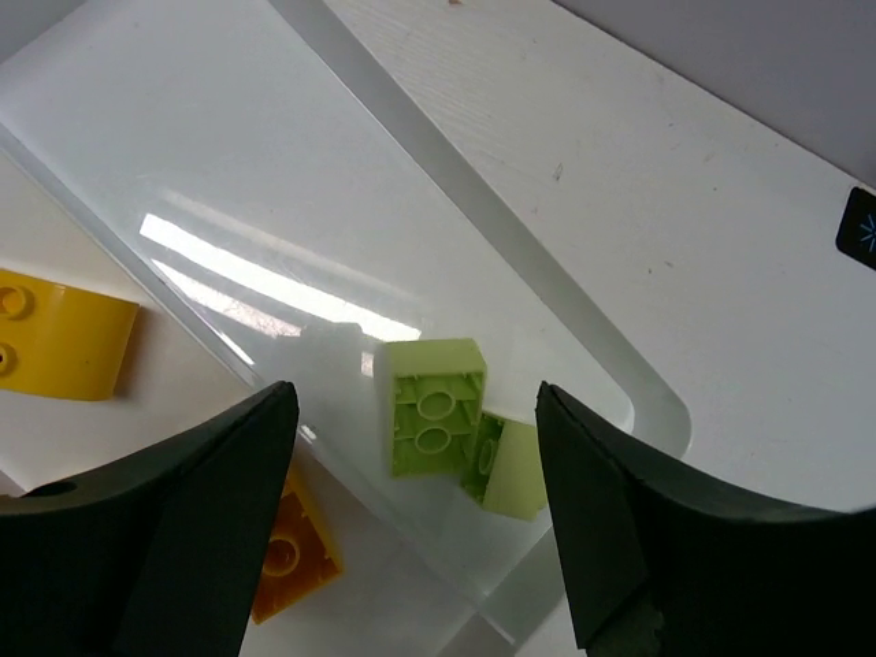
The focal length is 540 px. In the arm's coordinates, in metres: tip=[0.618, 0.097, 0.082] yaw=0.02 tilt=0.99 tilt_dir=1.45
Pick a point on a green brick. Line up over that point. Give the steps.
Green brick: pixel (440, 375)
Going straight down, the gripper lands at: (400, 393)
Offset right in the image ≈ 0.013 m
Offset up in the image ≈ 0.006 m
Image right, in the arm's axes = (cos(yaw), sin(yaw)) = (cos(0.02), sin(0.02)) = (1.000, 0.020)
Image up, in the arm's axes = (-sin(yaw), cos(yaw)) = (-0.020, 1.000)
Move = offset right × image right + offset up × image up = 0.013 × (1.000, 0.020) + 0.006 × (-0.020, 1.000) = (0.013, 0.006) m
Target = tip + move = (0.618, 0.097) + (0.013, 0.006) = (0.631, 0.103) m
Length of the move = √(0.013² + 0.006²) = 0.014 m
Lined up before moving (within 0.02 m)? 0.014 < 0.02, so yes
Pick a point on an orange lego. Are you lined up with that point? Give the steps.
Orange lego: pixel (303, 560)
Going straight down, the gripper lands at: (400, 393)
Offset right in the image ≈ -0.030 m
Offset up in the image ≈ -0.054 m
Image right, in the arm's axes = (cos(yaw), sin(yaw)) = (cos(0.02), sin(0.02)) = (1.000, 0.020)
Image up, in the arm's axes = (-sin(yaw), cos(yaw)) = (-0.020, 1.000)
Move = offset right × image right + offset up × image up = -0.030 × (1.000, 0.020) + (-0.054) × (-0.020, 1.000) = (-0.029, -0.055) m
Target = tip + move = (0.618, 0.097) + (-0.029, -0.055) = (0.589, 0.042) m
Length of the move = √((-0.029)² + (-0.055)²) = 0.062 m
Lined up (within 0.02 m)? 0.062 ≥ 0.02, so no
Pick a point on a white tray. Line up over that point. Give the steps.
White tray: pixel (226, 140)
Going straight down, the gripper lands at: (400, 393)
Offset right in the image ≈ -0.062 m
Offset up in the image ≈ 0.090 m
Image right, in the arm's axes = (cos(yaw), sin(yaw)) = (cos(0.02), sin(0.02)) = (1.000, 0.020)
Image up, in the arm's axes = (-sin(yaw), cos(yaw)) = (-0.020, 1.000)
Move = offset right × image right + offset up × image up = -0.062 × (1.000, 0.020) + 0.090 × (-0.020, 1.000) = (-0.064, 0.089) m
Target = tip + move = (0.618, 0.097) + (-0.064, 0.089) = (0.554, 0.186) m
Length of the move = √((-0.064)² + 0.089²) = 0.110 m
Lined up before moving (within 0.02 m)? 0.110 ≥ 0.02, so no
